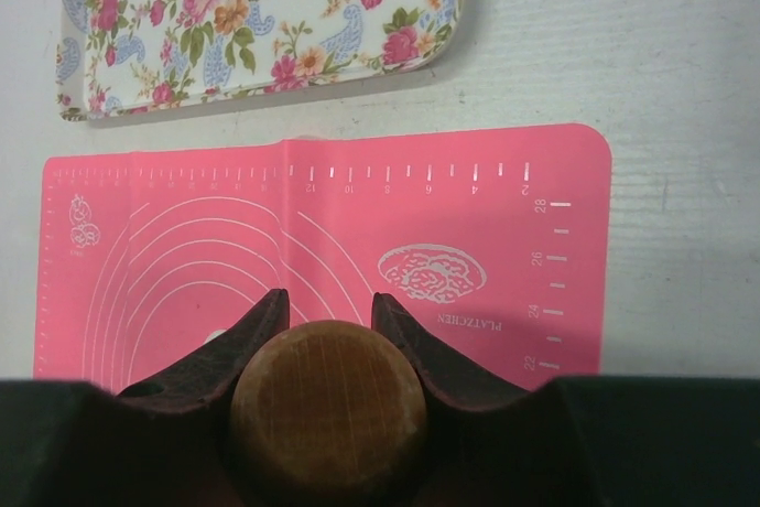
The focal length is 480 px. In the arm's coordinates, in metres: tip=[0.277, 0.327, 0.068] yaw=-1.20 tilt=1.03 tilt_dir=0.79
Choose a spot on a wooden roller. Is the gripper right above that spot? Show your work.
Wooden roller: at (328, 418)
Where the gripper would land: (415, 288)
Error right in the image ≈ 0.049 m, after correcting for the viewing angle (in raw pixels, the point is left of the landing spot)
Error up in the image ≈ -0.007 m
Image right, in the arm's axes = (cos(yaw), sin(yaw)) = (cos(-1.20), sin(-1.20)) = (0.362, -0.932)
Image up, in the arm's axes = (-sin(yaw), cos(yaw)) = (0.932, 0.362)
Move = error right × image right + error up × image up = 0.049 × (0.362, -0.932) + (-0.007) × (0.932, 0.362) = (0.011, -0.048) m
Target = tip + move = (0.277, 0.327) + (0.011, -0.048) = (0.288, 0.279) m
Length of the move = √(0.011² + (-0.048)²) = 0.049 m
Lined up (within 0.02 m)? 0.049 ≥ 0.02, so no
